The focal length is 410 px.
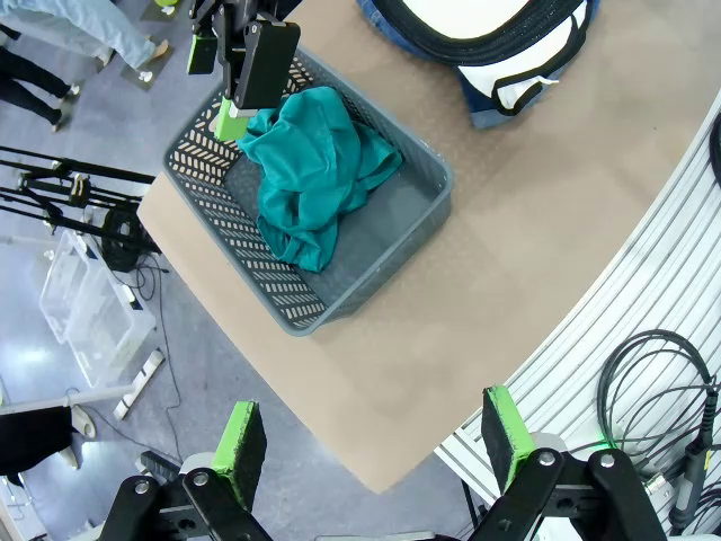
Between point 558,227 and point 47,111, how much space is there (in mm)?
2847

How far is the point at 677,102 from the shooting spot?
1.255 ft

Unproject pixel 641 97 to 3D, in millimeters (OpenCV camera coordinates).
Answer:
(365, -227, 400)

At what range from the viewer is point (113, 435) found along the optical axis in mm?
1768

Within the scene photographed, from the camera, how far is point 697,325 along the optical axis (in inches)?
18.84

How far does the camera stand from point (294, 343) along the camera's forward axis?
20.71 inches

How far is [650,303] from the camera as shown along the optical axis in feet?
1.665

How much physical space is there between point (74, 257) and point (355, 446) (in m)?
2.042

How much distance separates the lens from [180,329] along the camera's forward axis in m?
1.639

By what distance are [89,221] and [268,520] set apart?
1.750m

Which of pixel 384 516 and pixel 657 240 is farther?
pixel 384 516

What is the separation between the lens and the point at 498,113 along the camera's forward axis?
0.445m

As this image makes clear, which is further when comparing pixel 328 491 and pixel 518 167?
pixel 328 491

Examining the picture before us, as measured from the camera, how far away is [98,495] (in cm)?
181.5

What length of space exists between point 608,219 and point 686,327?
273mm

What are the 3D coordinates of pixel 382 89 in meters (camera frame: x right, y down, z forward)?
(0.031, -0.246, 0.508)

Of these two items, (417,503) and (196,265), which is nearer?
(196,265)

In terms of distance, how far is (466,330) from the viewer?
0.461 metres

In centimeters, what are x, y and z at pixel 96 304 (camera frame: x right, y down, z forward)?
(-131.4, 15.8, 174.0)

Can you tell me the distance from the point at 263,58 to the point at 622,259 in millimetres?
558

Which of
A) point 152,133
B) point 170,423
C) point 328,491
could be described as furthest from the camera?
point 152,133

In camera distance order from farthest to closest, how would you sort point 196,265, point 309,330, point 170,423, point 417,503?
point 170,423, point 417,503, point 196,265, point 309,330

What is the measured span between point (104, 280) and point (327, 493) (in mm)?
1389
